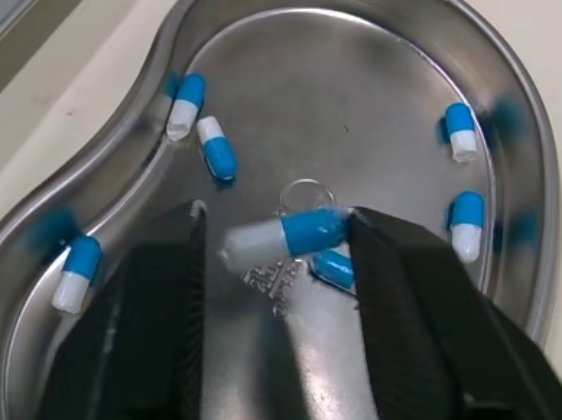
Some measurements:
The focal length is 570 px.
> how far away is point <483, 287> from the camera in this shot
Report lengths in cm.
15.4 cm
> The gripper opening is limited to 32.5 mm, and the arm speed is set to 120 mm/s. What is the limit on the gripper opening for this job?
The gripper opening is limited to 32.5 mm.
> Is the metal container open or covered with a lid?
Open, without a lid
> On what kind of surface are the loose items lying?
A shiny, curved metal tray
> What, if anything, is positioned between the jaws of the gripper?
A blue and white capsule
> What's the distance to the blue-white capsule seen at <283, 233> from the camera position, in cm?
10.4 cm
